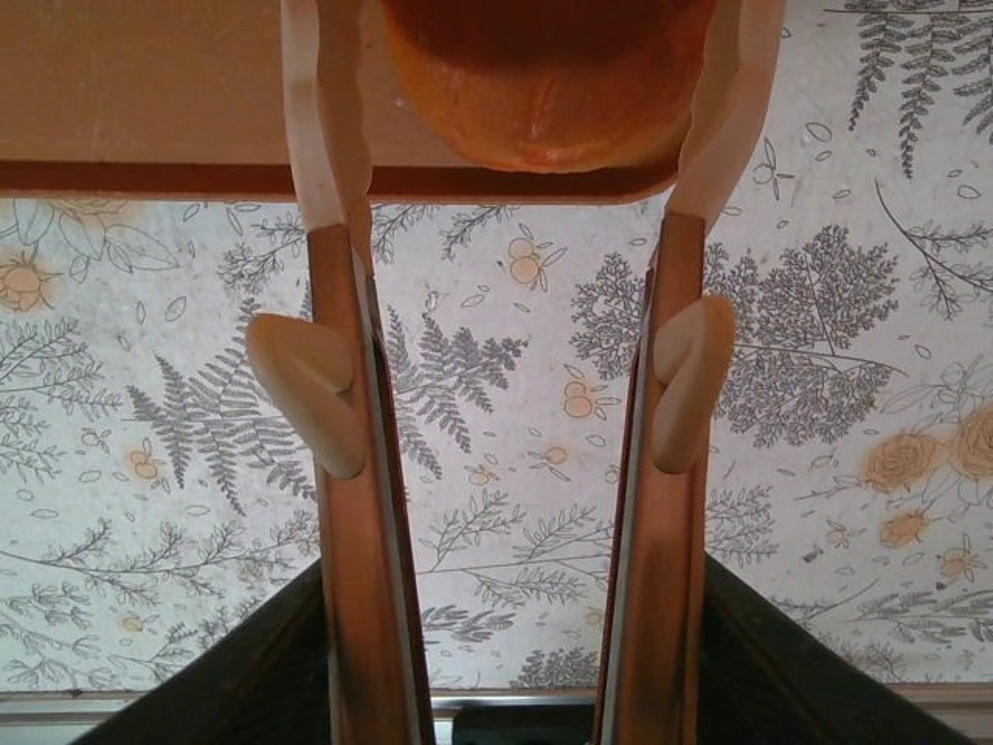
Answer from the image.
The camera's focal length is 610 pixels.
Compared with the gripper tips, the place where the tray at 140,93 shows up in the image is higher.
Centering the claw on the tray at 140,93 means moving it 0.113 metres to the left and 0.067 metres up.
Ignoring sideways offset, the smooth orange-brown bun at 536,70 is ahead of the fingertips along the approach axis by 0.090 metres.
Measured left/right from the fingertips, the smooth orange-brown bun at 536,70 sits 0.007 metres to the right.
